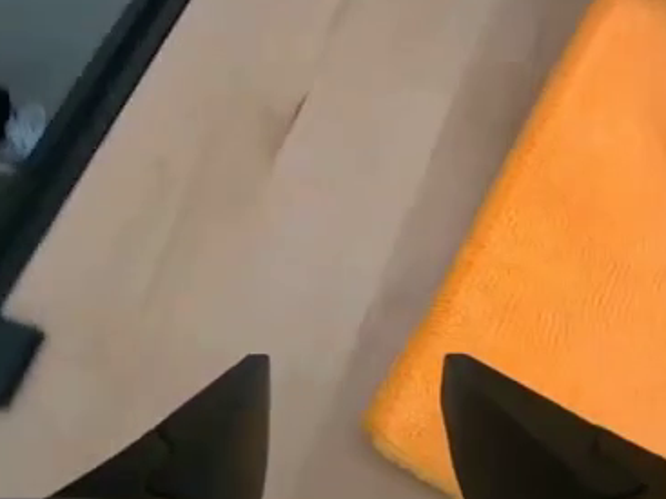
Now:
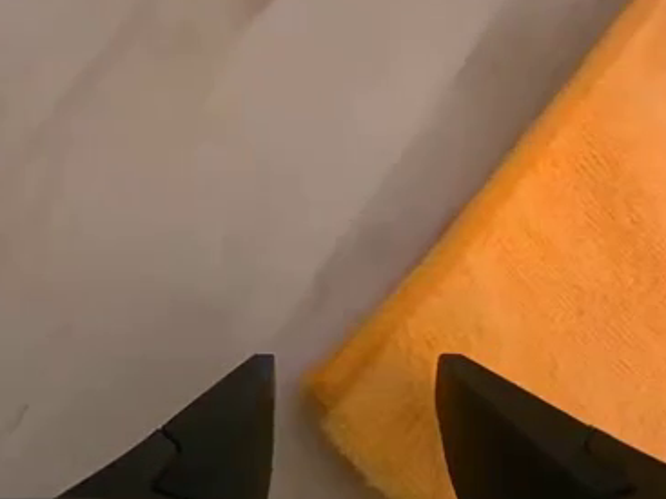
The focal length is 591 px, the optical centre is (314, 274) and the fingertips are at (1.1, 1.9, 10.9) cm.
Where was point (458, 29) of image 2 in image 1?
[423, 125]
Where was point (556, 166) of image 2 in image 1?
[517, 211]
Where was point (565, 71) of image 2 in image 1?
[513, 131]
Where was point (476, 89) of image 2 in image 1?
[445, 168]
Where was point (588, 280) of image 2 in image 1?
[563, 292]
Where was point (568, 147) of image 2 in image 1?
[524, 194]
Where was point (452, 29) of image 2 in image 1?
[419, 126]
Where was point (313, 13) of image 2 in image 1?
[313, 146]
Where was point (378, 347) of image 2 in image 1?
[405, 383]
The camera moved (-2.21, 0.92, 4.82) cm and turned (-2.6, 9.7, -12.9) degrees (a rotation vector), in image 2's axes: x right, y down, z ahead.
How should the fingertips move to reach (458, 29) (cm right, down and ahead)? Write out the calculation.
In image 1: (423, 125)
Lens distortion: small
Without the rotation = (423, 125) rotated by (2.6, -9.7, 12.9) degrees = (356, 117)
Parallax in x = 356 - 458 = -102 px
Pixels from centre = 356 - 314 = 42 px
Depth = (focal length · move right - pixels from centre · move ahead) / parallax = (591 · (-2.21) - 42 · 4.82) / (-102) = (-1306.11 - 202.44) / (-102) = -1508.55 / (-102) = 14.8 cm
Right of the camera = (x - centre x) · depth / focal length = (458 - 314) · 14.8 / 591 = 3.6 cm
Down from the camera = (y - centre y) · depth / focal length = (29 - 274) · 14.8 / 591 = -6.1 cm
Offset = (right, down, depth) - fingertips = (3.6, -6.1, 14.8) - (1.1, 1.9, 10.9) = (2.5, -8.0, 3.9) cm
Between the fingers? no
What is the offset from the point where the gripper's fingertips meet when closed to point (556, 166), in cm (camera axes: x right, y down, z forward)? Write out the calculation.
In image 1: (517, 211)
Lens distortion: small
Without the rotation = (517, 211) rotated by (2.6, -9.7, 12.9) degrees = (423, 221)
Parallax in x = 423 - 556 = -133 px
Pixels from centre = 423 - 314 = 109 px
Depth = (focal length · move right - pixels from centre · move ahead) / parallax = (591 · (-2.21) - 109 · 4.82) / (-133) = (-1306.11 - 525.38) / (-133) = -1831.49 / (-133) = 13.8 cm
Right of the camera = (x - centre x) · depth / focal length = (556 - 314) · 13.8 / 591 = 5.7 cm
Down from the camera = (y - centre y) · depth / focal length = (166 - 274) · 13.8 / 591 = -2.5 cm
Offset = (right, down, depth) - fingertips = (5.7, -2.5, 13.8) - (1.1, 1.9, 10.9) = (4.6, -4.4, 2.9) cm
Between the fingers? no
